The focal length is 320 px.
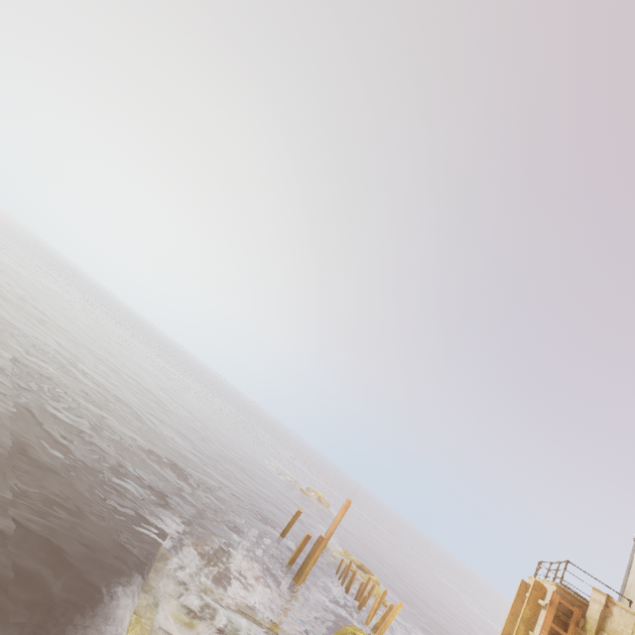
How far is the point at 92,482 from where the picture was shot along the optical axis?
15000 millimetres

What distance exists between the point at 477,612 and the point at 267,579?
287ft

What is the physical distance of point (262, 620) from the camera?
42.6ft

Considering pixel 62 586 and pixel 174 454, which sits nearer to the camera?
pixel 62 586

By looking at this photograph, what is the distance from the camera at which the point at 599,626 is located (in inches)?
450

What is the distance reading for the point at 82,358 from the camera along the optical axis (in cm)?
3409

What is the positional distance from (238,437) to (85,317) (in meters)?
40.3

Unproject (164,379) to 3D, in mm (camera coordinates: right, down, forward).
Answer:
(-30251, 12238, 62656)

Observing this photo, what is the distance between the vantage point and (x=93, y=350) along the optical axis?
41.5 meters

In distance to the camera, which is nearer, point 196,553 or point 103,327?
point 196,553

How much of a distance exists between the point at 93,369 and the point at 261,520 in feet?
75.2

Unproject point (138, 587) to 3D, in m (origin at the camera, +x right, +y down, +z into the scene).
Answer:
(-6.06, 9.15, 10.75)

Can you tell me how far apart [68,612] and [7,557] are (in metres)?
2.39

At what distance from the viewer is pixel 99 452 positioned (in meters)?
18.0

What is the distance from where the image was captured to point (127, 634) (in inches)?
318

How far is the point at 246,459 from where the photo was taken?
46625mm

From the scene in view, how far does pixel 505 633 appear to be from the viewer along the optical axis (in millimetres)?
16266

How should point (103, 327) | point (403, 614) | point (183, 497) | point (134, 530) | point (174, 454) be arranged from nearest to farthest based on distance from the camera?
1. point (134, 530)
2. point (183, 497)
3. point (174, 454)
4. point (403, 614)
5. point (103, 327)

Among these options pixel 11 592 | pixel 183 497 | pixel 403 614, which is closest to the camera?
pixel 11 592

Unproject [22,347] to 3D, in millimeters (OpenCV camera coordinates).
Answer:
(-22821, 2340, 24547)

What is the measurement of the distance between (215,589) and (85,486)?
7.37m

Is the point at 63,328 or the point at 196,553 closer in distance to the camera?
the point at 196,553

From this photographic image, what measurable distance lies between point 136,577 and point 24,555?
390 centimetres
